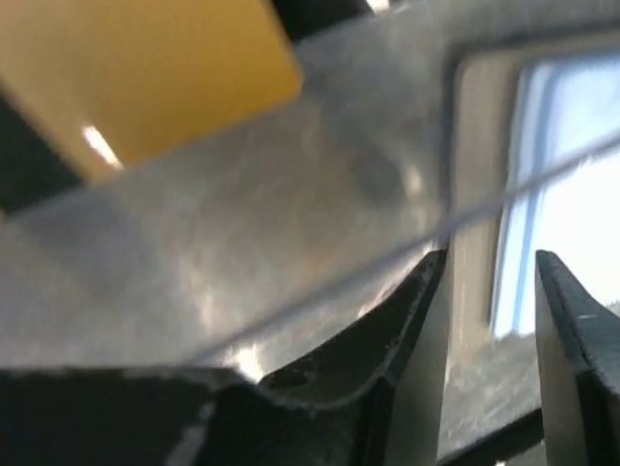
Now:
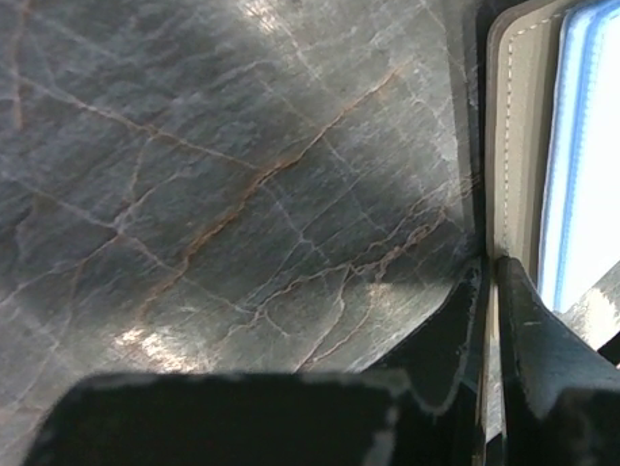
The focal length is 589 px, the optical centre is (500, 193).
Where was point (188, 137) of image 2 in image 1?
[360, 87]
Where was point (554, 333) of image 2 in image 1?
on the gripper
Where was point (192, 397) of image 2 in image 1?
on the gripper
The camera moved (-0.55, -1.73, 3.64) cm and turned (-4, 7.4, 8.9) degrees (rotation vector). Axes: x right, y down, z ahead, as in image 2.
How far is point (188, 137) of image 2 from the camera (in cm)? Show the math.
Same point in image 1: (360, 87)
Lens distortion: small
Without the rotation = (360, 87) rotated by (4, -7.4, -8.9) degrees = (255, 69)
Disparity in y = 69 − 137 = -68 px
Pixels from centre = 69 − 193 = -124 px
Depth = (focal length × move down − pixels from centre × move ahead) ÷ disparity = (589 × (-1.73) − (-124) × 3.64) ÷ (-68) = (-1018.97 − (-451.36)) ÷ (-68) = -567.61 ÷ (-68) = 8.3 cm
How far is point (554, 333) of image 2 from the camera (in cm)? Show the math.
Same point in image 1: it moves with the camera, so can't triangulate
Depth by eye ≈ 9.4 cm
